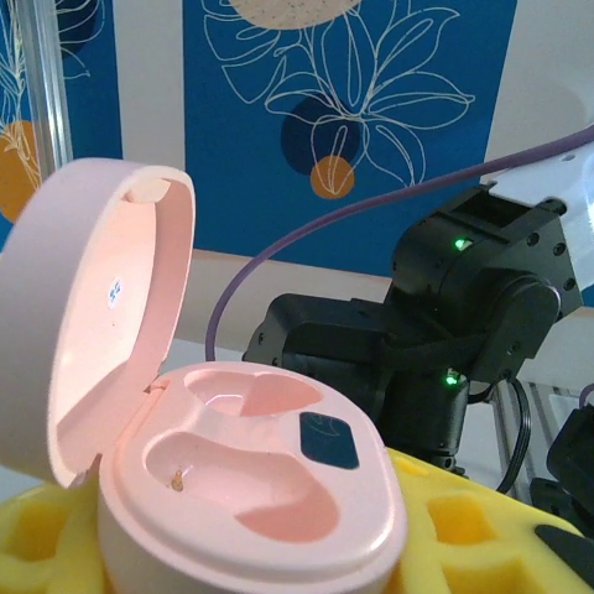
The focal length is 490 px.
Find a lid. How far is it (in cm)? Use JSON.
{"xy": [110, 339], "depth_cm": 8.9}
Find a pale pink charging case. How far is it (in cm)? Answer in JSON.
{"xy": [248, 479], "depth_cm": 6.4}
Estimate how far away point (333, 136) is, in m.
0.659
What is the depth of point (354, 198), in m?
0.680
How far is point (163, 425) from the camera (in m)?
0.069
